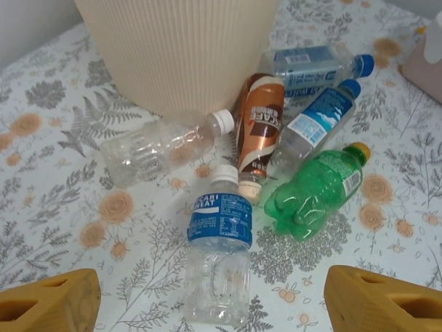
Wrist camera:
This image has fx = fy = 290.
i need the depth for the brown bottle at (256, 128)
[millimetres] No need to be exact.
About 341 mm
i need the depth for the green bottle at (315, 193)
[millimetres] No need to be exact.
About 288 mm
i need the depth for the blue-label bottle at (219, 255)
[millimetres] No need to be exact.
About 298 mm
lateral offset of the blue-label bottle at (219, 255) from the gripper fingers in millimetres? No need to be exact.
10 mm right
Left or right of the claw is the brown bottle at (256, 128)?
Right
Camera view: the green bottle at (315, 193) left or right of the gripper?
Right
